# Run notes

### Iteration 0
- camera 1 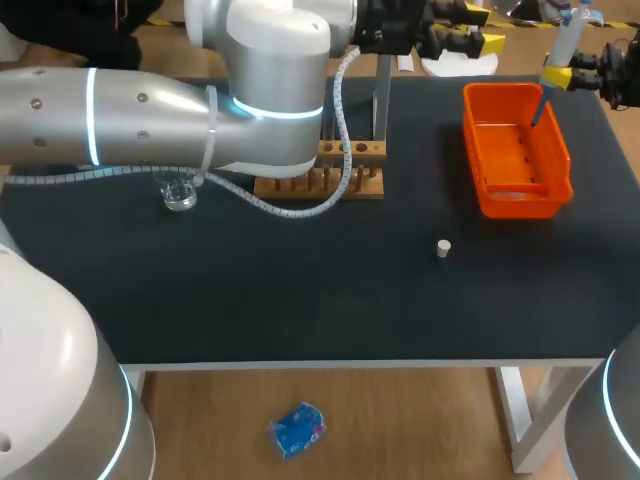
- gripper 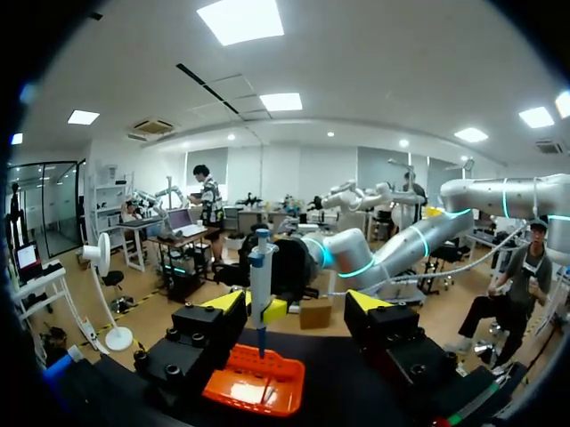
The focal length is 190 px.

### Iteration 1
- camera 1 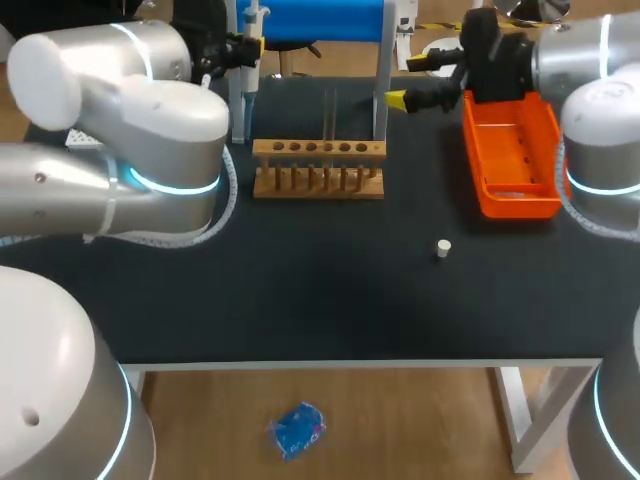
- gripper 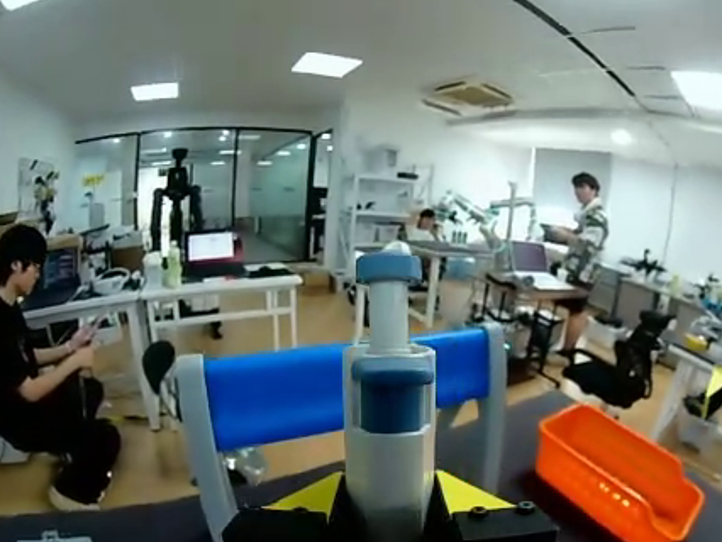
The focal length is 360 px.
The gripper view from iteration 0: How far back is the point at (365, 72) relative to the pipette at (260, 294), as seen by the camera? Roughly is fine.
4 ft more distance.
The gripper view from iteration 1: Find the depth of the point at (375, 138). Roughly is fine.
Looks like 16 ft.
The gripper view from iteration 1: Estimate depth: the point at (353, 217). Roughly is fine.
About 15 ft.
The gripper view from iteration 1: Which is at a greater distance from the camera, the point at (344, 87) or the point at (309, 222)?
The point at (309, 222) is the more distant one.
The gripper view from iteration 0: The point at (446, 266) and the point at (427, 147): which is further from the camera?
The point at (427, 147) is farther.
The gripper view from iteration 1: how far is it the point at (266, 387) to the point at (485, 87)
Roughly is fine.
It's about 13 ft.
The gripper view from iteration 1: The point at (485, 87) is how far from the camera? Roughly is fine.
Estimated at 11 ft.
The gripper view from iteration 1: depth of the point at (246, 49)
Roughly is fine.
Looks like 9 ft.
